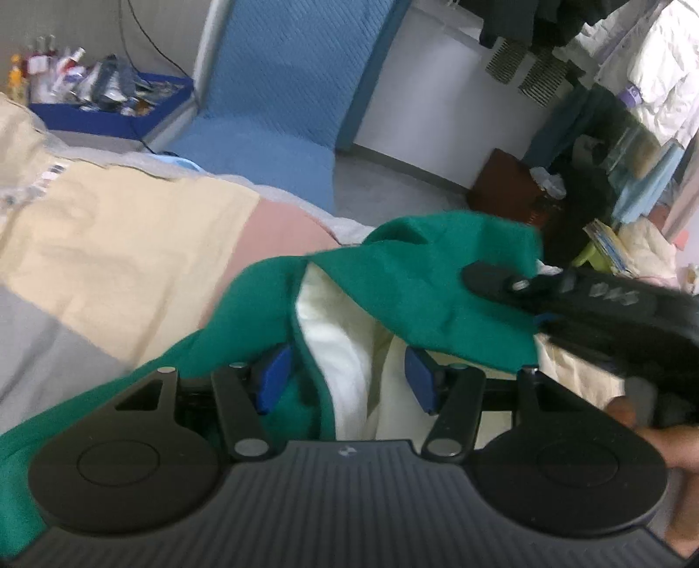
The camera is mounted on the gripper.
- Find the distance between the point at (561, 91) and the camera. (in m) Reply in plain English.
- Approximately 1.49 m.
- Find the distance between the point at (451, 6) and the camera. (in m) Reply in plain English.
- Approximately 1.17 m.
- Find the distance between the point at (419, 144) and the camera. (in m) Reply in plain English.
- Approximately 1.87 m.
